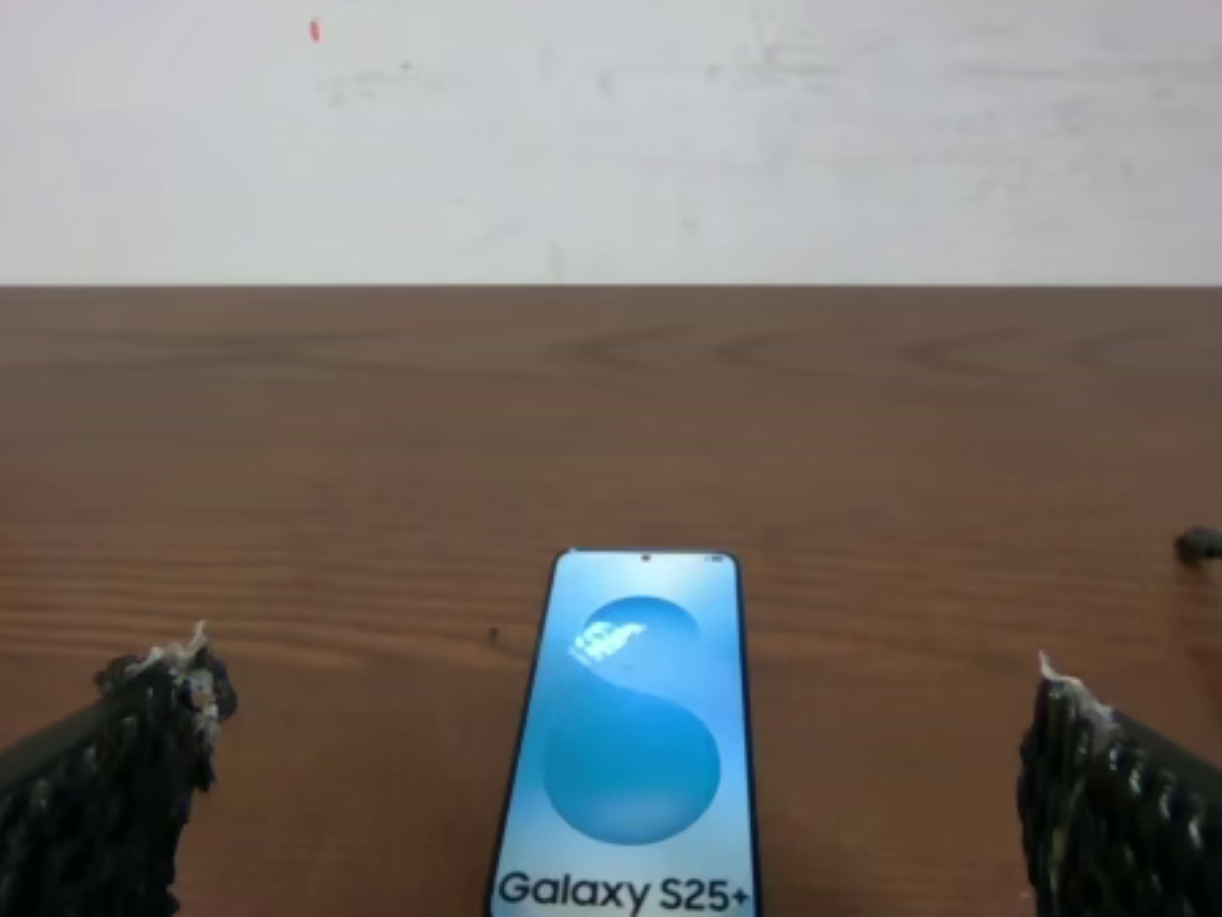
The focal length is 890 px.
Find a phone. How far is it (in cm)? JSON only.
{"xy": [626, 839], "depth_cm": 25.7}
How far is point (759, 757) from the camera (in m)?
0.291
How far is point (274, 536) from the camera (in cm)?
39.3
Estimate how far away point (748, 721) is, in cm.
29.3
